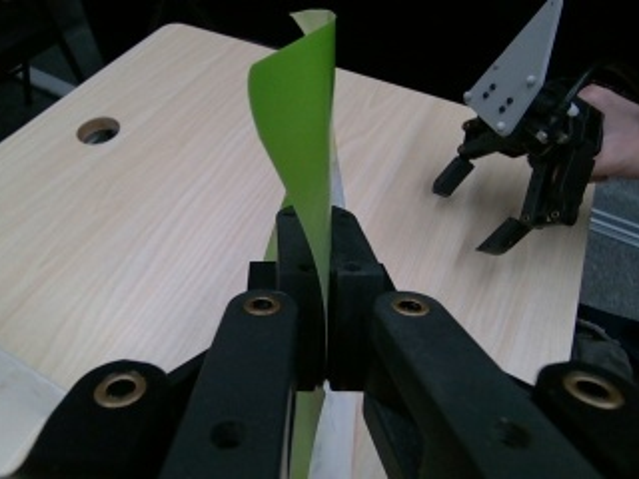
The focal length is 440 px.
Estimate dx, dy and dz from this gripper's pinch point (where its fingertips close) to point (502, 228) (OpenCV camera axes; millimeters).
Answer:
(150, -11, 259)

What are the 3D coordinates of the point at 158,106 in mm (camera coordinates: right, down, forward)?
(-197, -163, 515)

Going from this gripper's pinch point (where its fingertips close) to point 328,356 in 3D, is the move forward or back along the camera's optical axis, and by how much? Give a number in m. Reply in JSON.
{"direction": "back", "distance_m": 0.023}

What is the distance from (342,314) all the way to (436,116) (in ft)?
1.633

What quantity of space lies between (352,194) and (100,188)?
0.852ft

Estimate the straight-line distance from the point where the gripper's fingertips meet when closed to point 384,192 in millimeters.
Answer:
352

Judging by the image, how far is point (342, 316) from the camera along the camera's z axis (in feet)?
0.281

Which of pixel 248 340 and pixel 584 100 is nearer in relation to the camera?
pixel 248 340

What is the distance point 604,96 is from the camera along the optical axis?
0.361 m

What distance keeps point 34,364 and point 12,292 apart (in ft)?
0.251

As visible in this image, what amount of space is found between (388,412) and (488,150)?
14.55 inches

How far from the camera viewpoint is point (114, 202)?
42.0 cm

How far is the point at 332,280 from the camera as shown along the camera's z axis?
8.8cm

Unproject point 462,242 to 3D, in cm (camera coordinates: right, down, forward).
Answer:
(13.4, 0.3, 42.3)

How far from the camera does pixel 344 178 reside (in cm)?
46.2

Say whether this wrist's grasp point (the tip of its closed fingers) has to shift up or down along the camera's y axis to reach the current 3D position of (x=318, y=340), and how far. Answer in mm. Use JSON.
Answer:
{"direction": "down", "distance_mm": 18}

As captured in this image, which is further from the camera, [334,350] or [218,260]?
[218,260]

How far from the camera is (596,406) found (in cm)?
6.0

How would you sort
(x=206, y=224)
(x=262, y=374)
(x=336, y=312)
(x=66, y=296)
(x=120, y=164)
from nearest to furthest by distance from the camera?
1. (x=262, y=374)
2. (x=336, y=312)
3. (x=66, y=296)
4. (x=206, y=224)
5. (x=120, y=164)

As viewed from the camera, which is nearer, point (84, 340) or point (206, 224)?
point (84, 340)

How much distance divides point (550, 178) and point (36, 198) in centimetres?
46.9

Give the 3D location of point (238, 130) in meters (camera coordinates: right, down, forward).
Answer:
(-0.095, -0.126, 0.497)

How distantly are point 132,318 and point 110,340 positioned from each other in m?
0.024

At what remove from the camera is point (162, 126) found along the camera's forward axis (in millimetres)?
494

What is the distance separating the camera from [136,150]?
467 millimetres

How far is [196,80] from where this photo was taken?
55.2 cm

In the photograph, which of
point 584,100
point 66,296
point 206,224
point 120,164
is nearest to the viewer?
point 584,100
